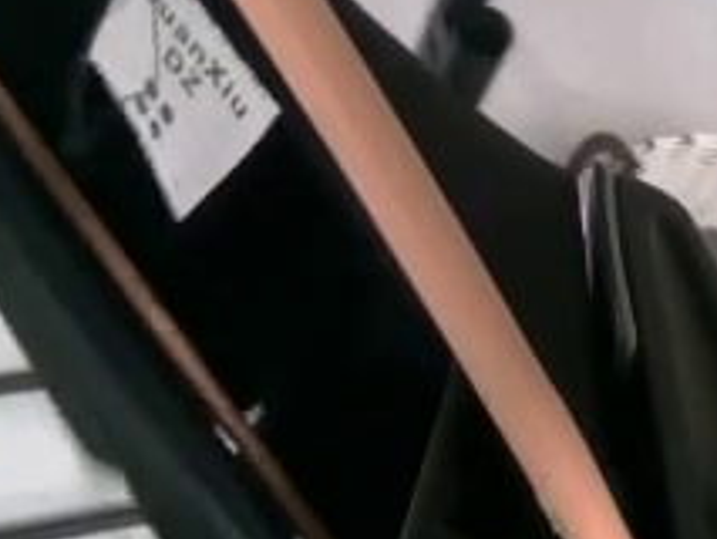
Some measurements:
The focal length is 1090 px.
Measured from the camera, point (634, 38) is 1.3 m away.
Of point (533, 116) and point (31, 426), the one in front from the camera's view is point (31, 426).
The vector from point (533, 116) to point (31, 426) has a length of 0.6 m.
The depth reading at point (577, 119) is 1.3 m.
